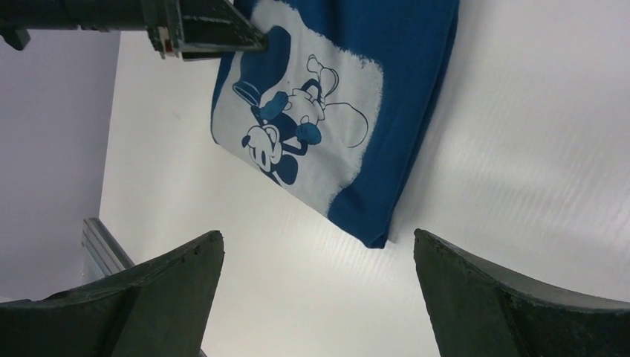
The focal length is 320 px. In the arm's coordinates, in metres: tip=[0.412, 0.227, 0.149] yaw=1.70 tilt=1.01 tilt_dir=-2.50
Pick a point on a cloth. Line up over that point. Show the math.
Cloth: at (325, 100)
Where the gripper would land: (420, 219)
Offset right in the image ≈ -0.076 m
Offset up in the image ≈ 0.100 m
Image right, in the arm's axes = (cos(yaw), sin(yaw)) = (cos(1.70), sin(1.70)) = (-0.129, 0.992)
Image up, in the arm's axes = (-sin(yaw), cos(yaw)) = (-0.992, -0.129)
Move = offset right * image right + offset up * image up = -0.076 * (-0.129, 0.992) + 0.100 * (-0.992, -0.129) = (-0.089, -0.088) m
Target = tip + move = (0.412, 0.227) + (-0.089, -0.088) = (0.323, 0.139) m
Length of the move = sqrt((-0.089)^2 + (-0.088)^2) = 0.125 m
Lined up already (within 0.02 m)? 0.125 >= 0.02, so no
